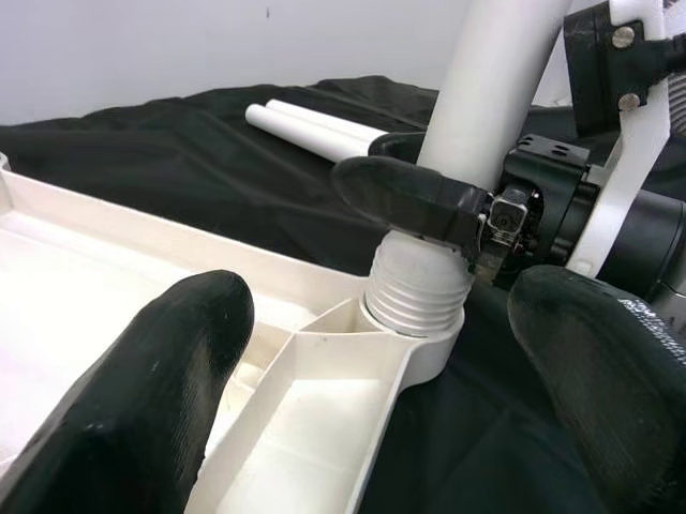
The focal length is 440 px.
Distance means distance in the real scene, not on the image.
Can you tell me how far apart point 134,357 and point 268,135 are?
410 millimetres

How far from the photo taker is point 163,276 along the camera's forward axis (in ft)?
0.841

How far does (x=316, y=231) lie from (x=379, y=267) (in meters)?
0.120

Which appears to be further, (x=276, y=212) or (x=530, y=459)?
(x=276, y=212)

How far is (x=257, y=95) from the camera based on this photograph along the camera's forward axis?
525mm

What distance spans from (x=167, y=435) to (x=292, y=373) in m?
0.144

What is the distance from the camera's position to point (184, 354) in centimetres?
6.6

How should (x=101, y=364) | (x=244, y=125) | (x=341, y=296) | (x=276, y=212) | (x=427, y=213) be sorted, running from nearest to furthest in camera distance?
(x=101, y=364), (x=427, y=213), (x=341, y=296), (x=276, y=212), (x=244, y=125)

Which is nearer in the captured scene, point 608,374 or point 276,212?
point 608,374

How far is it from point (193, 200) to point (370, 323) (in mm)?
194

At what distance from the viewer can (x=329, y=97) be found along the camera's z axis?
559 millimetres

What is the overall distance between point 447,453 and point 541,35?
0.570ft

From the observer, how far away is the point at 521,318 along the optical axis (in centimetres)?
9.6

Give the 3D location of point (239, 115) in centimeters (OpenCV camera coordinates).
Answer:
(-11.4, -15.5, 47.8)

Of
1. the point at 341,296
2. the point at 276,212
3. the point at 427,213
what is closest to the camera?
the point at 427,213

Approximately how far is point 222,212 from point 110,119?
0.199 m

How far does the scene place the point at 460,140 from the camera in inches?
6.74

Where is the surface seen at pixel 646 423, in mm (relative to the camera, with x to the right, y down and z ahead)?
(43, 24, 61)

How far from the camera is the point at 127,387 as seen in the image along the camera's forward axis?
0.058 m

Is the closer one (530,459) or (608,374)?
(608,374)

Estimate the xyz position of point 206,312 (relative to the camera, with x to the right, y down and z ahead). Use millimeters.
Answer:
(-24, 10, 78)

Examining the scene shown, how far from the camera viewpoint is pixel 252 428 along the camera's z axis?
0.583 ft

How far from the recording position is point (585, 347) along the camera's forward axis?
0.074 m
